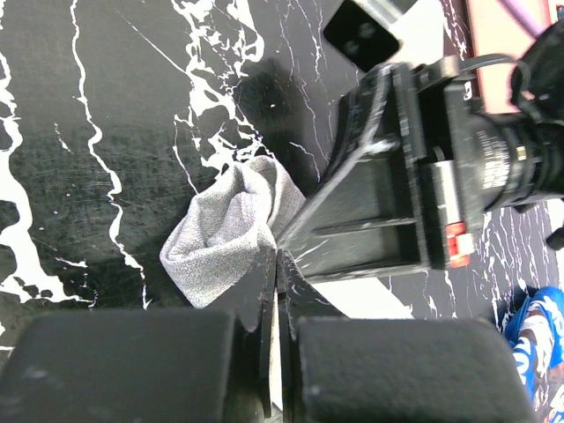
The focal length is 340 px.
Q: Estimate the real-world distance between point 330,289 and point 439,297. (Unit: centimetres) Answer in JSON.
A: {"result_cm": 15.0}
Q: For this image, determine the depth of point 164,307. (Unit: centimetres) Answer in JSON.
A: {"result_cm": 16.4}
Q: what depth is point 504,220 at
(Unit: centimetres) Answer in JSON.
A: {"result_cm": 44.6}
